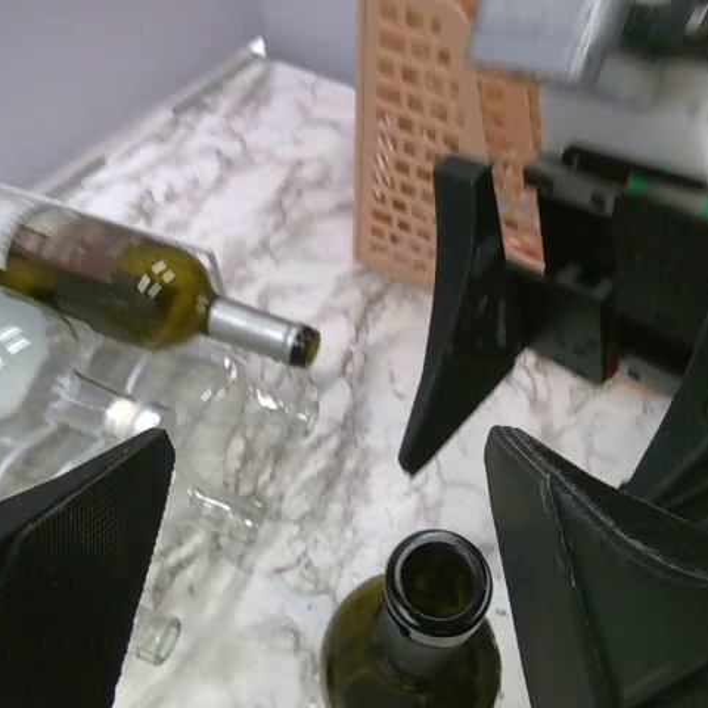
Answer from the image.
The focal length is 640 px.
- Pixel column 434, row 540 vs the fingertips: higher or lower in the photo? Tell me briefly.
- Pixel column 434, row 540 is lower in the photo.
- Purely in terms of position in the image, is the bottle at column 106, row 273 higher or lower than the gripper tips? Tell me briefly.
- The bottle at column 106, row 273 is higher in the image.
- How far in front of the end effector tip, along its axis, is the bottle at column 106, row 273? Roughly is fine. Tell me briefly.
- 0.22 m along the approach axis.
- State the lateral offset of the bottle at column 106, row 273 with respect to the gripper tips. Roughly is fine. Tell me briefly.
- Approximately 0.15 m left.
